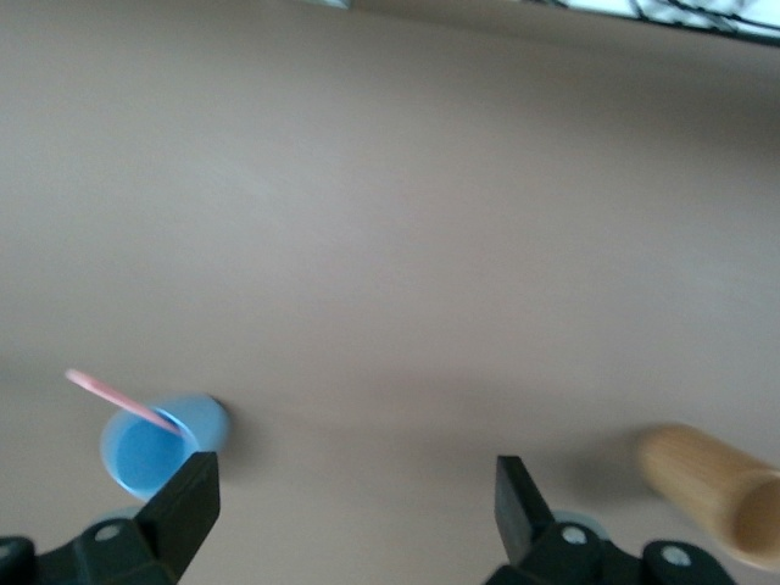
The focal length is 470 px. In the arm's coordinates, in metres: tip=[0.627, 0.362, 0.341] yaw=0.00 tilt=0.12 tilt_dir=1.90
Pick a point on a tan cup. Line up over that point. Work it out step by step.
Tan cup: pixel (726, 490)
Spot straight below the gripper: (393, 350)
Gap right in the image ~ 0.271 m
Gap up in the image ~ -0.101 m
Image right, in the arm's axes = (cos(yaw), sin(yaw)) = (cos(0.00), sin(0.00)) = (1.000, 0.000)
Image up, in the arm's axes = (-sin(yaw), cos(yaw)) = (0.000, 1.000)
Move = gap right * image right + gap up * image up = 0.271 * (1.000, 0.000) + (-0.101) * (0.000, 1.000) = (0.271, -0.101) m
Goal = tip + move = (0.627, 0.362) + (0.271, -0.101) = (0.898, 0.261) m
Distance to move = sqrt(0.271**2 + (-0.101)**2) = 0.289 m
Lined up before moving (within 0.02 m)? 0.289 >= 0.02, so no
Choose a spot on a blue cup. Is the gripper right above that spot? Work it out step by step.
Blue cup: pixel (141, 456)
Spot straight below the gripper: (393, 350)
Gap right in the image ~ -0.235 m
Gap up in the image ~ -0.089 m
Image right, in the arm's axes = (cos(yaw), sin(yaw)) = (cos(0.00), sin(0.00)) = (1.000, 0.000)
Image up, in the arm's axes = (-sin(yaw), cos(yaw)) = (0.000, 1.000)
Move = gap right * image right + gap up * image up = -0.235 * (1.000, 0.000) + (-0.089) * (0.000, 1.000) = (-0.235, -0.089) m
Goal = tip + move = (0.627, 0.362) + (-0.235, -0.089) = (0.392, 0.273) m
Distance to move = sqrt((-0.235)**2 + (-0.089)**2) = 0.251 m
Lined up (within 0.02 m)? 0.251 >= 0.02, so no
